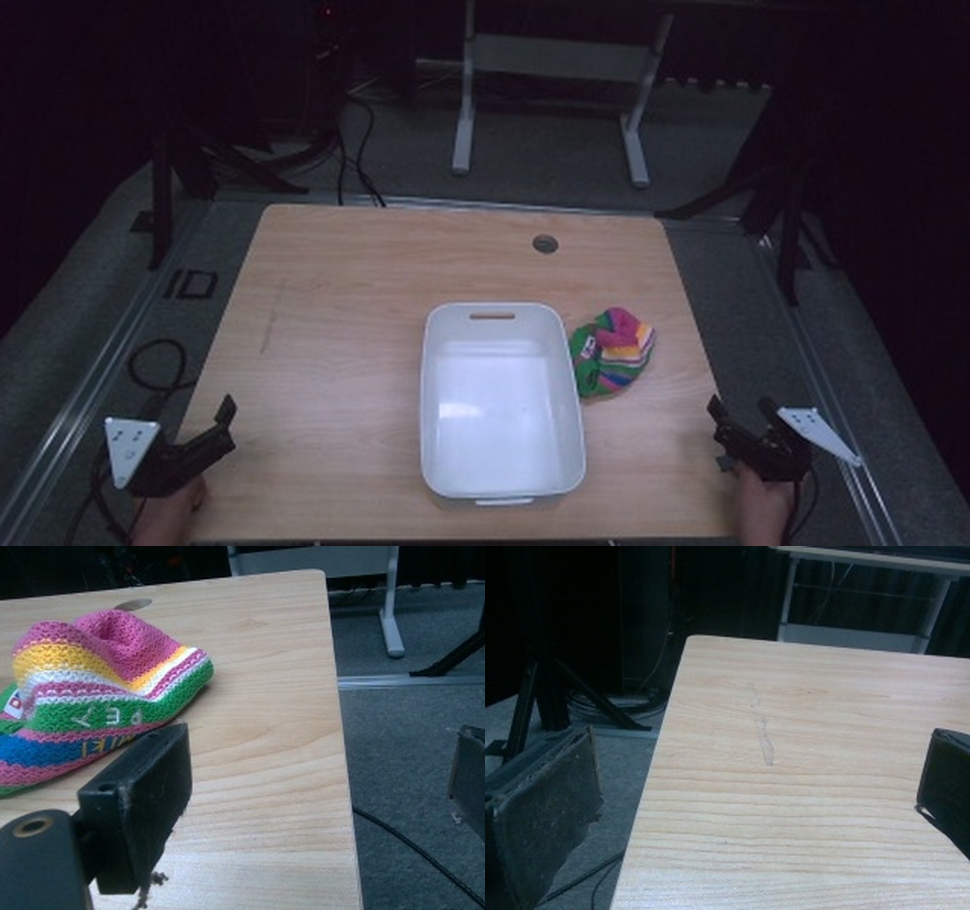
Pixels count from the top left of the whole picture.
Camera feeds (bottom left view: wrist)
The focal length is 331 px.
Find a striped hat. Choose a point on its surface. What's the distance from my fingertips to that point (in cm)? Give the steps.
Where the fingertips would meet: at (313, 746), depth ≈ 11.2 cm
Striped hat: at (81, 705), depth ≈ 17.3 cm
Ahead = object depth − fingertip depth = 17.3 − 11.2 = 6.1 cm
Right of the fingertips ≈ -11.8 cm
Down from the fingertips ≈ -1.8 cm
Straight-line distance = √(ahead² + right² + down²) = √(6.1² + (-11.8)² + (-1.8)²) = 13.4 cm
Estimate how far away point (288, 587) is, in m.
0.417
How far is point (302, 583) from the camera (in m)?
0.426
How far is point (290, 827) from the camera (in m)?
0.149
